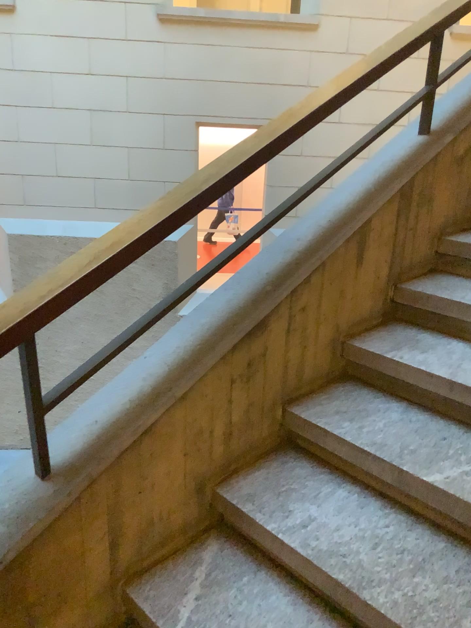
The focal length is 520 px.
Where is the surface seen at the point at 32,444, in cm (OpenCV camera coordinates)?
(-49, 33, 125)

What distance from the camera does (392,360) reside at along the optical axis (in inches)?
69.7

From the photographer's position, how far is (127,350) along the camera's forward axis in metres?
1.40

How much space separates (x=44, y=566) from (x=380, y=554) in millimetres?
826

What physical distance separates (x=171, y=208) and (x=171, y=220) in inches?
1.4

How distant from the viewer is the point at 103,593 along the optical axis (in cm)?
138

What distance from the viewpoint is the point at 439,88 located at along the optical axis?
91.3 inches

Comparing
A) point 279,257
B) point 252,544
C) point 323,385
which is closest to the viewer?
point 252,544

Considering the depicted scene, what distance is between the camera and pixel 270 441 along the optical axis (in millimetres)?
1738

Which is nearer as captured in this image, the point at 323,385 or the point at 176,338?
the point at 176,338

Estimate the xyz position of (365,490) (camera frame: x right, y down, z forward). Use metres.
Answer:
(0.39, 0.55, 1.55)

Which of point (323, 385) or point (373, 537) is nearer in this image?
point (373, 537)

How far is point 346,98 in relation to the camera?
66.0 inches

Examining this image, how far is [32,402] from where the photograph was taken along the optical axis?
1202 millimetres

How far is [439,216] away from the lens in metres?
2.18

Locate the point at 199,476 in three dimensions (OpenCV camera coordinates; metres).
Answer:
(-0.11, 0.50, 1.53)

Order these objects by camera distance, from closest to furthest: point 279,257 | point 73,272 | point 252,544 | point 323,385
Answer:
point 73,272 < point 252,544 < point 279,257 < point 323,385

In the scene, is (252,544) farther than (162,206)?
Yes

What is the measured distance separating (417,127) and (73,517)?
1988mm

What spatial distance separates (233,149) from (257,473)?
98 cm

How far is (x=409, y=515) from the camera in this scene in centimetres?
147

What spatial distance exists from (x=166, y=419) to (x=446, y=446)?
0.82 m

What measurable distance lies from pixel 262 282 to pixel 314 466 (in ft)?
2.00
